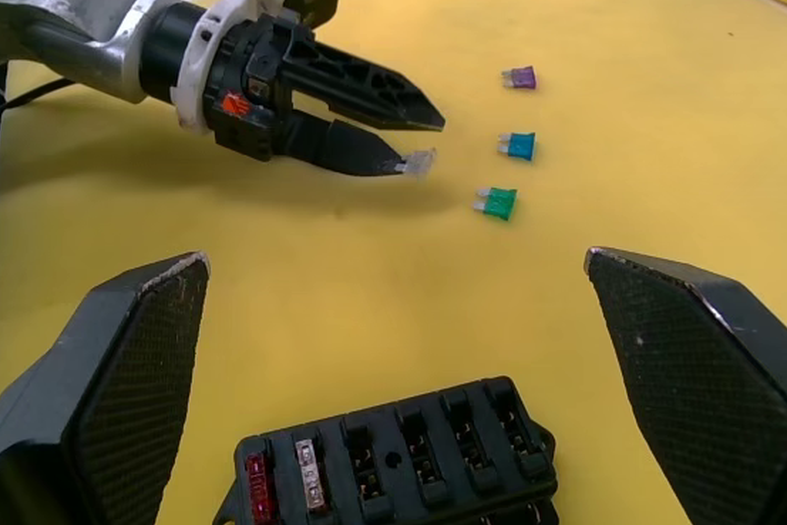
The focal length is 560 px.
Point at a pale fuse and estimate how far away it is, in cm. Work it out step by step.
Pixel: (309, 474)
Edges: (303, 440), (317, 511)
Span in the image = √((317 - 303)² + (511 - 440)²) = 72 px
Actual span ≈ 2.0 cm
Distance = focal length × actual span / span in the image = 560 × 2.0 / 72 = 15.6 cm
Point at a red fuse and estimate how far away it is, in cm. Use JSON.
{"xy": [261, 488], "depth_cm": 15.6}
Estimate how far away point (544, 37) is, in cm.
37.3
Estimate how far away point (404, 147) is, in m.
0.297
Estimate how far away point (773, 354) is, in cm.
6.4
